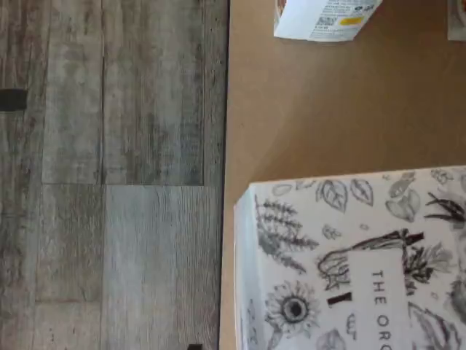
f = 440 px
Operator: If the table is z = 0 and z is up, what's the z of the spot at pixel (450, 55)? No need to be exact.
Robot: 0 mm.
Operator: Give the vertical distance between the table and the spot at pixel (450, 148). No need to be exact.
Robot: 0 mm.
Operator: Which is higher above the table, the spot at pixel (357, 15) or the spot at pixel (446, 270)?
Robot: The spot at pixel (446, 270).
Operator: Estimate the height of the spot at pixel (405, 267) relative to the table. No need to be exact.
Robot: 185 mm.
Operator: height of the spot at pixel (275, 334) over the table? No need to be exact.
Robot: 182 mm.
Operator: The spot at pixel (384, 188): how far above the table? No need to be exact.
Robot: 182 mm.
